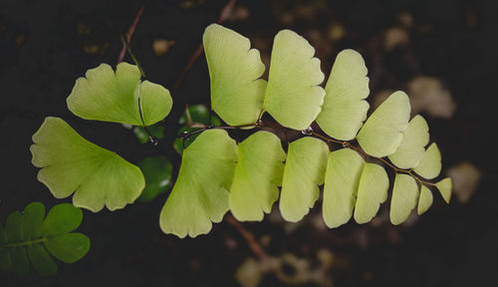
Operator: Would you say the dark green leaf at pixel <68, 246> lies more than 50 millimeters from where the camera is? Answer yes or no.
Robot: yes
Operator: In this picture, how far from the camera is the surface at <127, 25>? A rough figure will do.
Robot: 131 millimeters
Operator: The bright yellow-green leaf at pixel <83, 168> — depth? A rough figure will do.
Robot: 89 millimeters
Operator: What depth does the camera see the surface at <66, 145> at? A rough figure will do.
Robot: 88 millimeters
Operator: What's the camera depth reading for the surface at <261, 143>? A rough figure will do.
Robot: 91 millimeters
